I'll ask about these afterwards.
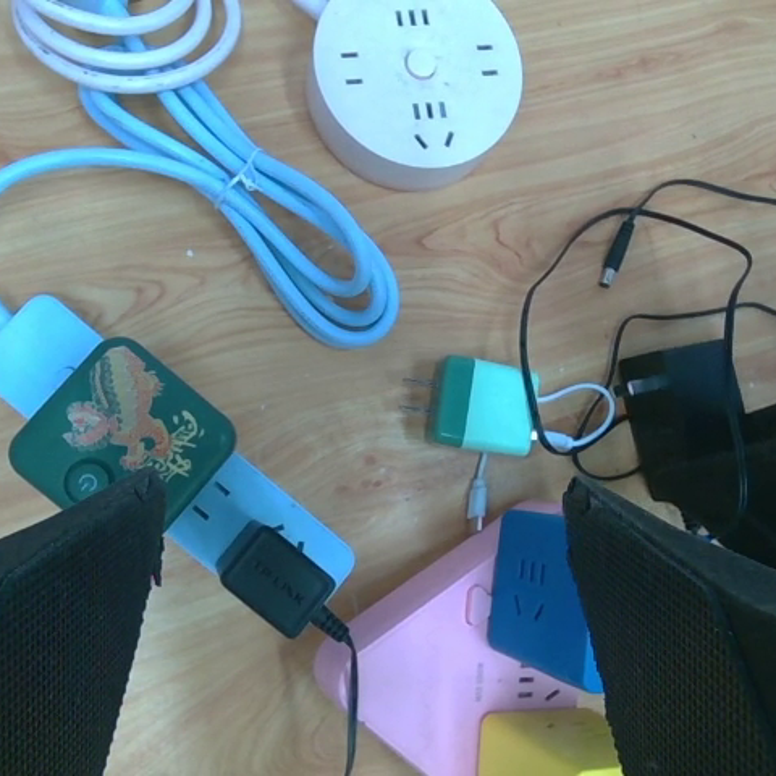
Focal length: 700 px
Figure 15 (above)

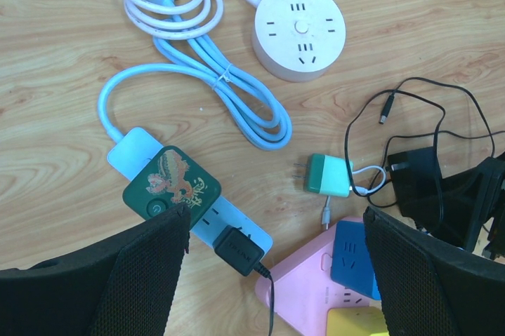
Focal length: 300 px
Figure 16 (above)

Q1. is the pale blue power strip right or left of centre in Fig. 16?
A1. left

